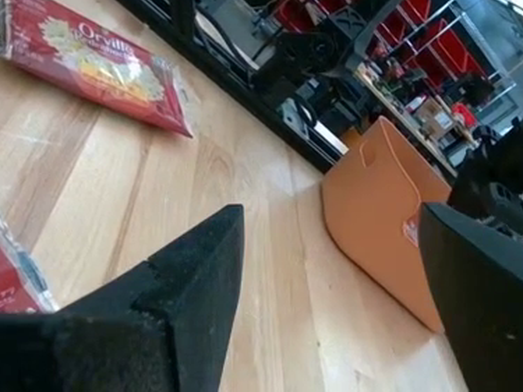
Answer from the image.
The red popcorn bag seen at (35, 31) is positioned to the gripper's left.
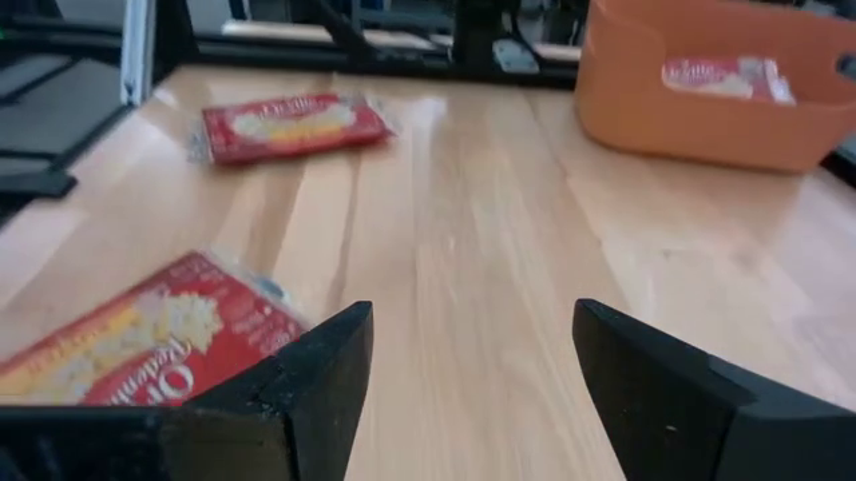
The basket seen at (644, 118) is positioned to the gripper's right.
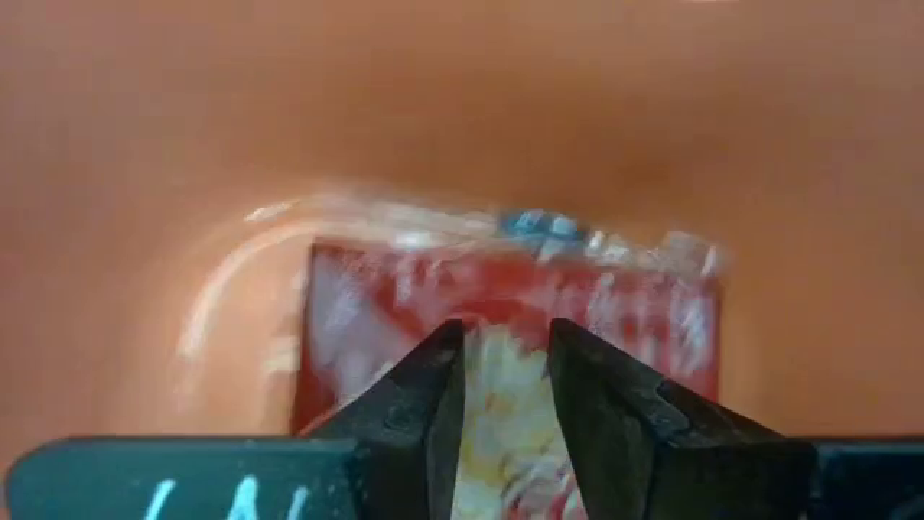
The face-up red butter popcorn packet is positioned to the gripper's left.
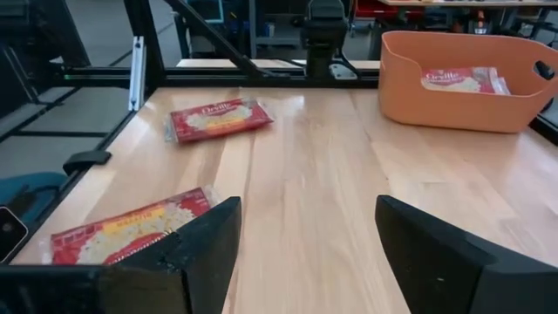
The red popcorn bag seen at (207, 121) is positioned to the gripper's left.
